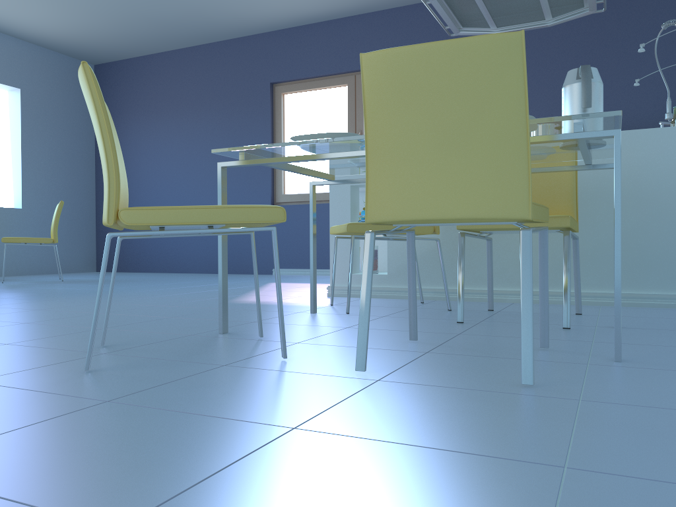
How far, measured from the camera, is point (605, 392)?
1.10 m

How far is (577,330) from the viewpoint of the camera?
6.30 ft

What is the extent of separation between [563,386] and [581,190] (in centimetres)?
182

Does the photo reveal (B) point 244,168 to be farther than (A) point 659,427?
Yes

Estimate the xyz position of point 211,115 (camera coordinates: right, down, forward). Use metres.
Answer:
(-1.37, -1.50, 6.34)

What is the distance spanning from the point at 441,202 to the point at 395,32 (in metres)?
4.63

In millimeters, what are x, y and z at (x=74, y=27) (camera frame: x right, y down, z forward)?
(-2642, -2265, 5865)

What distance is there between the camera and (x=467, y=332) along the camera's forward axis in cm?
189

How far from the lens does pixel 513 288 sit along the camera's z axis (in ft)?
9.43

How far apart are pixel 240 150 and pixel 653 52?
4.06 meters

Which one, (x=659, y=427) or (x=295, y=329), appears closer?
(x=659, y=427)

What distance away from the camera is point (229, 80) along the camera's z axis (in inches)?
245

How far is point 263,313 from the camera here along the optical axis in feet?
8.08

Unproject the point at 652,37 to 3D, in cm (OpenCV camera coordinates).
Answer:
(244, -168, 454)

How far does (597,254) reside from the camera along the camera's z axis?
271 centimetres

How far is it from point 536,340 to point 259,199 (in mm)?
4655

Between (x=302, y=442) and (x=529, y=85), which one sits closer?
(x=302, y=442)

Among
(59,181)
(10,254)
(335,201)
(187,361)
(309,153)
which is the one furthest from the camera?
(59,181)

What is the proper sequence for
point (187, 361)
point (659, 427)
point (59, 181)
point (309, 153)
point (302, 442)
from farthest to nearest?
point (59, 181)
point (309, 153)
point (187, 361)
point (659, 427)
point (302, 442)

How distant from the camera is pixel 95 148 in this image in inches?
279

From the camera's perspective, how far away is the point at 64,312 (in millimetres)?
2562

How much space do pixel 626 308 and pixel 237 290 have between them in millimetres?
2327

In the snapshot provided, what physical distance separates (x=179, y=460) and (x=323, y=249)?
5.02 meters
